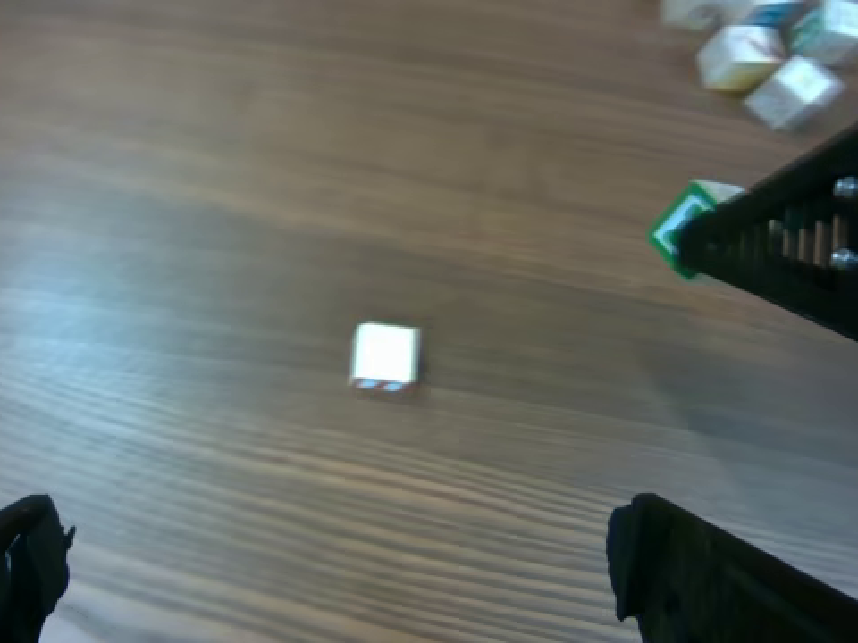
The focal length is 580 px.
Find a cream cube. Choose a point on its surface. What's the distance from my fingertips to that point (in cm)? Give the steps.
Where the fingertips would meet: at (341, 527), depth ≈ 9.5 cm
Cream cube: at (803, 86), depth ≈ 38.9 cm
Ahead = object depth - fingertip depth = 38.9 - 9.5 = 29.4 cm
Right of the fingertips ≈ 31.1 cm
Down from the fingertips ≈ -19.4 cm
Straight-line distance = √(ahead² + right² + down²) = √(29.4² + 31.1² + (-19.4)²) = 47.0 cm
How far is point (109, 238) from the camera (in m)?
0.348
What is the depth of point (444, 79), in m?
0.404
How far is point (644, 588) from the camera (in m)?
0.089
